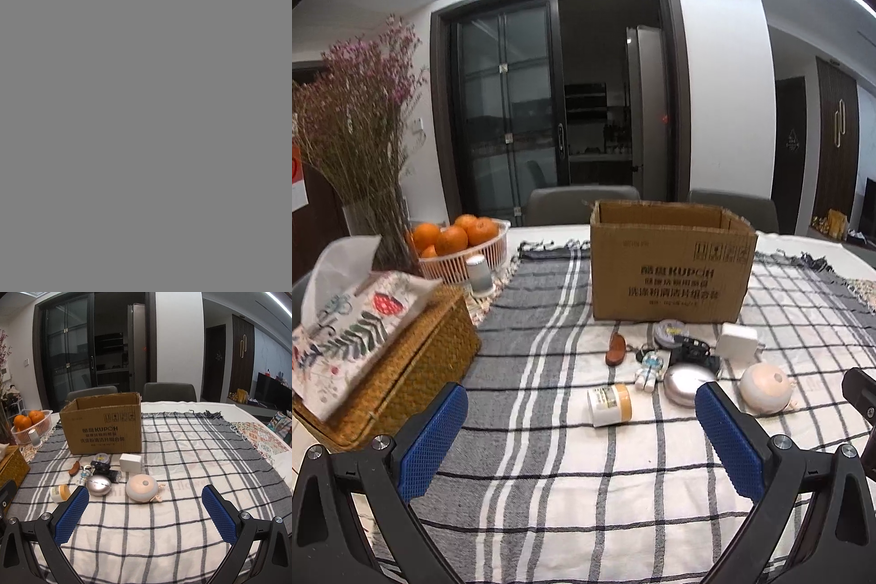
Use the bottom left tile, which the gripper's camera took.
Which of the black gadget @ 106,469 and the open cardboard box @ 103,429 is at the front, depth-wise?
black gadget
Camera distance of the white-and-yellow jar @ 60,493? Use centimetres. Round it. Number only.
24
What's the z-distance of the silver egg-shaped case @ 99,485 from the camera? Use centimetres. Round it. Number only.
28
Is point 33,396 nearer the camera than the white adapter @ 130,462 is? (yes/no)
No
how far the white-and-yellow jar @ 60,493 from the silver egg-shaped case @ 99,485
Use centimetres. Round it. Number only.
9
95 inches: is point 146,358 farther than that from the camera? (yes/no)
No
